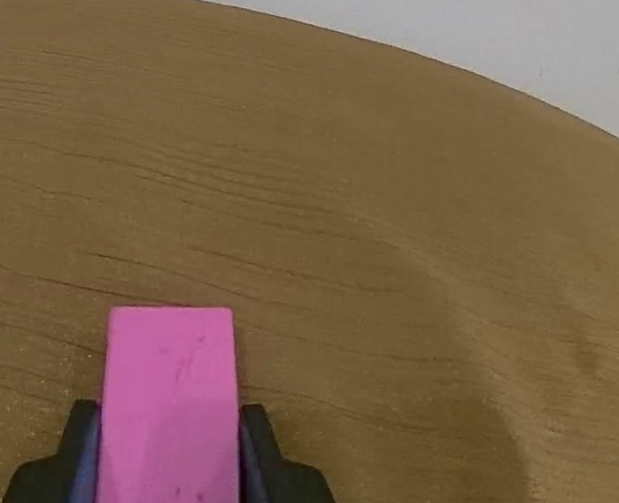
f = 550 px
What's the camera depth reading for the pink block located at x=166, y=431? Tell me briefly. The pink block located at x=166, y=431 sits about 10.9 cm away.
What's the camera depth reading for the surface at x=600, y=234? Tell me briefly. The surface at x=600, y=234 sits about 25.0 cm away.
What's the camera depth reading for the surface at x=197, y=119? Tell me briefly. The surface at x=197, y=119 sits about 21.4 cm away.
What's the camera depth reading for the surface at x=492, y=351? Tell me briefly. The surface at x=492, y=351 sits about 17.6 cm away.
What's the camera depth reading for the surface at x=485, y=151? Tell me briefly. The surface at x=485, y=151 sits about 26.5 cm away.
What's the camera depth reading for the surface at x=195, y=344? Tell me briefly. The surface at x=195, y=344 sits about 12.7 cm away.
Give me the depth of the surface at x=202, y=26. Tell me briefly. The surface at x=202, y=26 sits about 27.2 cm away.
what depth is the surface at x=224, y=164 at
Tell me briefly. Approximately 19.9 cm.
